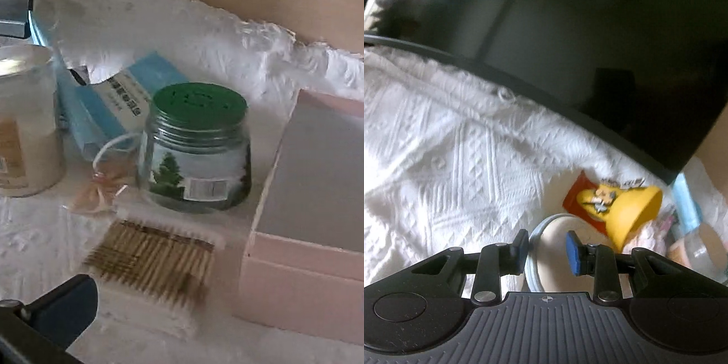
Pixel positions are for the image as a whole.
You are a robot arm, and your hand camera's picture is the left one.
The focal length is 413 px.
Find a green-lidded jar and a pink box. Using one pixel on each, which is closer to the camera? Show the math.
Green-lidded jar: at (197, 150), depth ≈ 25.7 cm
Pink box: at (336, 289), depth ≈ 19.6 cm
Compare the depths: 19.6 < 25.7
Closer: pink box
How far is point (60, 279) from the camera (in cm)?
23.5
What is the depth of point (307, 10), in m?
0.407
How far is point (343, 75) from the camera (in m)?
0.406
